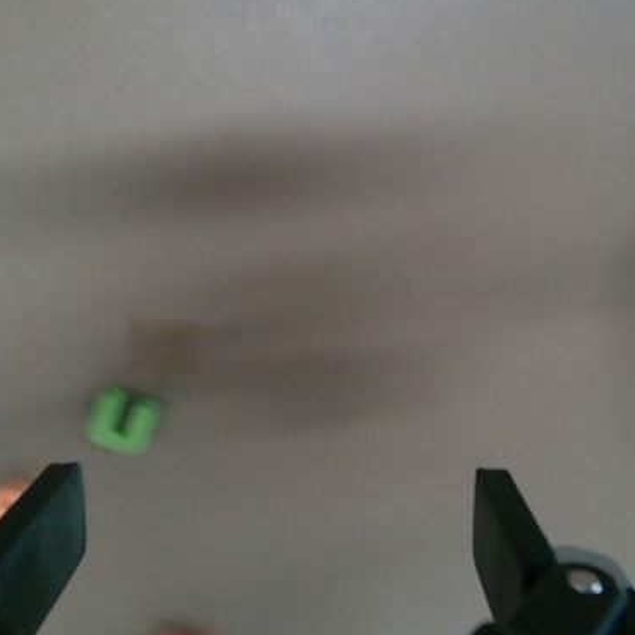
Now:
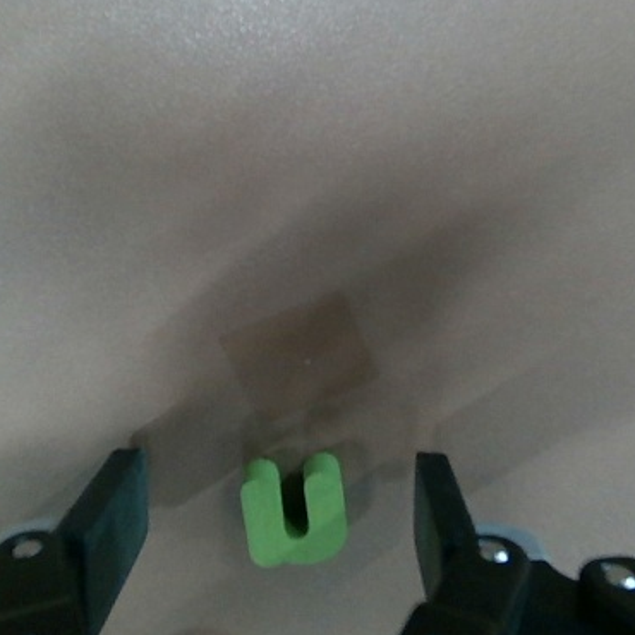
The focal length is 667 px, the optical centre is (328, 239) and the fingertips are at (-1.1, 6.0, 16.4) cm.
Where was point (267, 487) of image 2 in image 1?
[110, 400]
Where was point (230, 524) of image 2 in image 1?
[79, 412]
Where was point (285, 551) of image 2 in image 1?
[110, 441]
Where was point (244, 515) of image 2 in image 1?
[91, 412]
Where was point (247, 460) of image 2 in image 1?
[105, 383]
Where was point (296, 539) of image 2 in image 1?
[119, 437]
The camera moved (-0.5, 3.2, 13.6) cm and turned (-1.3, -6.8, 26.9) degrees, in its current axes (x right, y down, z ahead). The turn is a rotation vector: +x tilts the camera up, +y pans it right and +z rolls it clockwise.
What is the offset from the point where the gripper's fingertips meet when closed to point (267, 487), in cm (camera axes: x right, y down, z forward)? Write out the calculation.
Same point in image 1: (110, 400)
Lens distortion: small
Without the rotation = (110, 400) rotated by (1.3, 6.8, -26.9) degrees = (282, 442)
Parallax in y = 442 − 487 = -45 px
Pixels from centre = 442 − 239 = 203 px
Depth = (focal length × move down − pixels from centre × move ahead) ÷ parallax = (667 × 3.2 − 203 × 13.6) ÷ (-45) = (2134.4 − 2760.8) ÷ (-45) = -626.4 ÷ (-45) = 13.9 cm
Right of the camera = (x − centre x) × depth ÷ focal length = (267 − 328) × 13.9 ÷ 667 = -1.3 cm
Down from the camera = (y − centre y) × depth ÷ focal length = (487 − 239) × 13.9 ÷ 667 = 5.2 cm
From the fingertips = (right, down, depth) − fingertips = (-1.3, 5.2, 13.9) − (-1.1, 6.0, 16.4) = (-0.2, -0.8, -2.5) cm
Between the fingers? maybe
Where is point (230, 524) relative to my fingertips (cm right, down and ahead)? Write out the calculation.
Same point in image 1: (79, 412)
Lens distortion: small
Without the rotation = (79, 412) rotated by (1.3, 6.8, -26.9) degrees = (261, 464)
Parallax in y = 464 − 524 = -60 px
Pixels from centre = 464 − 239 = 225 px
Depth = (focal length × move down − pixels from centre × move ahead) ÷ parallax = (667 × 3.2 − 225 × 13.6) ÷ (-60) = (2134.4 − 3060) ÷ (-60) = -925.6 ÷ (-60) = 15.4 cm
Right of the camera = (x − centre x) × depth ÷ focal length = (230 − 328) × 15.4 ÷ 667 = -2.3 cm
Down from the camera = (y − centre y) × depth ÷ focal length = (524 − 239) × 15.4 ÷ 667 = 6.6 cm
From the fingertips = (right, down, depth) − fingertips = (-2.3, 6.6, 15.4) − (-1.1, 6.0, 16.4) = (-1.2, 0.6, -1.0) cm
Between the fingers? yes
